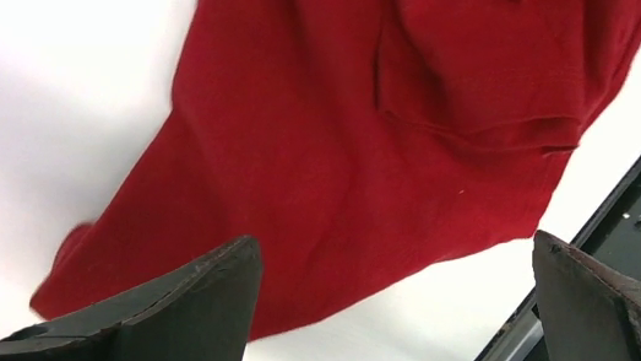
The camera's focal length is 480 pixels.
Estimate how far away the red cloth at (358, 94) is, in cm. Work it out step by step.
True size ≈ 19.9 cm
Edge pixels: (196, 15), (553, 189)
Apparent size = √((553 − 196)² + (189 − 15)²) = 397 px
Depth = focal length × true size ÷ apparent size = 480 × 19.9 ÷ 397 = 24.1 cm
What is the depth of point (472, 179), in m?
0.238
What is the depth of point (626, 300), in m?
0.091
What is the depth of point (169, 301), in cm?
9.2
